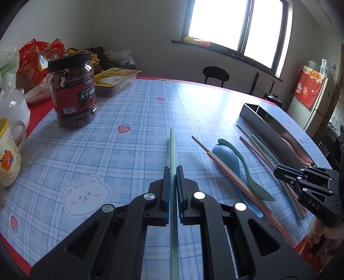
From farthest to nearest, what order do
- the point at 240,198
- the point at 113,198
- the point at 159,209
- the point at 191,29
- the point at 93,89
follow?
the point at 191,29
the point at 93,89
the point at 240,198
the point at 113,198
the point at 159,209

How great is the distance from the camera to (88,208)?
0.11 metres

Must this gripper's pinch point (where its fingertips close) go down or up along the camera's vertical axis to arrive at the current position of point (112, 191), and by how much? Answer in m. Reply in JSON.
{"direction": "down", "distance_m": 0.030}

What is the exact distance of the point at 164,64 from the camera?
1092mm

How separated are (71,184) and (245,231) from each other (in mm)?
190

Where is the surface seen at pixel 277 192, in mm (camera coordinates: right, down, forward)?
(185, 96, 163)

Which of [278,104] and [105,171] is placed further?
[278,104]

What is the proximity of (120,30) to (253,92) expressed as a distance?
63.76 inches

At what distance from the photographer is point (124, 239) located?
0.04 m

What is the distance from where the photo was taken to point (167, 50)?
39.63 inches

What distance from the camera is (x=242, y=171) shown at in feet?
0.64

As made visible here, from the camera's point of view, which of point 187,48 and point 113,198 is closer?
point 113,198

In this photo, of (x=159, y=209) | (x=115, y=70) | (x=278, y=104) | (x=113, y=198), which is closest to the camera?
(x=159, y=209)

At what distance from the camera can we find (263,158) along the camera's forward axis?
21.9 centimetres

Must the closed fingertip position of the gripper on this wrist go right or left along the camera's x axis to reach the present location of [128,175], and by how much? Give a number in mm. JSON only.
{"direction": "left", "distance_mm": 57}

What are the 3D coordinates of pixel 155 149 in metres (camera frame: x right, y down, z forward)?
(-0.026, 0.018, 0.207)

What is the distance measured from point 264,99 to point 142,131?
1495 mm

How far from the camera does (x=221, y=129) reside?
0.29 metres

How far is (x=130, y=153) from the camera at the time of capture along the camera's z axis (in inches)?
7.60

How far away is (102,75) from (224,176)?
42.7cm

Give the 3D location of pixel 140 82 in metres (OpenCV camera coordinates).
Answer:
(-0.118, -0.205, 0.448)

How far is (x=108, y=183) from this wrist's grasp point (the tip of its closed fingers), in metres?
0.08

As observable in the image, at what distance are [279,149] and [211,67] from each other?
101.1 centimetres

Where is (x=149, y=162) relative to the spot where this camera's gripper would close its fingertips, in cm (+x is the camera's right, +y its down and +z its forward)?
(-3.1, 0.0, 5.4)

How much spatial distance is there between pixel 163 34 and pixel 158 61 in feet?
0.92

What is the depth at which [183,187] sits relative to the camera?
8.8 centimetres

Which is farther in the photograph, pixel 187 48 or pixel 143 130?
pixel 187 48
